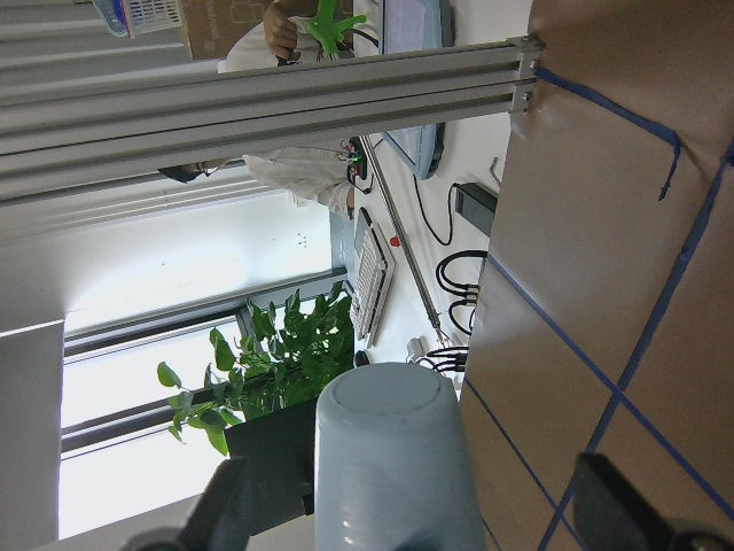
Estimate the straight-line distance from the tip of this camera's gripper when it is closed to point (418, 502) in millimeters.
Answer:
32

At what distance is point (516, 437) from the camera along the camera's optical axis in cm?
73.4

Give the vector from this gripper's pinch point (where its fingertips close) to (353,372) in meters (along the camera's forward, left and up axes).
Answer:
(0.062, 0.018, 0.017)

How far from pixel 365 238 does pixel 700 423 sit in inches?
36.84

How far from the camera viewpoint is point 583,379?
569 mm

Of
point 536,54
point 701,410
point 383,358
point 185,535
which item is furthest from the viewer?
point 383,358

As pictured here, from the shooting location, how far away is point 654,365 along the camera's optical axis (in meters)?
0.471

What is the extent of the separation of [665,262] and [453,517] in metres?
0.337

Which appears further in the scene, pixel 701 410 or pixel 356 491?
pixel 701 410

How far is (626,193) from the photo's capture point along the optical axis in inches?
17.90

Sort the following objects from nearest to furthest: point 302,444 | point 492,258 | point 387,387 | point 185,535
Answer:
point 185,535 → point 387,387 → point 492,258 → point 302,444

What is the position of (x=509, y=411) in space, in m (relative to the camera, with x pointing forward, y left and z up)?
(0.737, -0.194, -0.188)

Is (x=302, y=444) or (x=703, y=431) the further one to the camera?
(x=302, y=444)

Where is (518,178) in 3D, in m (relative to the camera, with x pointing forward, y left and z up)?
(0.591, -0.165, 0.107)

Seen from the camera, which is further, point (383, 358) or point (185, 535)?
point (383, 358)

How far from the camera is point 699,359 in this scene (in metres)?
0.425

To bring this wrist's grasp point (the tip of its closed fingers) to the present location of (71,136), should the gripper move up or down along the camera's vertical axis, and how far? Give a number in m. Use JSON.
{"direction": "up", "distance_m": 0.159}

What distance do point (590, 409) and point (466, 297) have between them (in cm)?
30.4

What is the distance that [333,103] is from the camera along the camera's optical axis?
45.2cm

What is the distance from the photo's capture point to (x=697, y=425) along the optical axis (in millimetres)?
441

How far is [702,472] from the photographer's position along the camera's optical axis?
0.448 metres

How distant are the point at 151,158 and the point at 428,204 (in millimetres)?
637

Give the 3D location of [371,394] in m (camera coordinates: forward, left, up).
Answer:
(0.204, -0.001, -0.045)

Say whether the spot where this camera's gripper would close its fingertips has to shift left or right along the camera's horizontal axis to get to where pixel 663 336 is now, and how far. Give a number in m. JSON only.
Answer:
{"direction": "right", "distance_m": 0.239}

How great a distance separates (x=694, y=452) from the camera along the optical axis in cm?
45.2

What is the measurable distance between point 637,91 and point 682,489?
0.347 m

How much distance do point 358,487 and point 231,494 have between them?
70mm
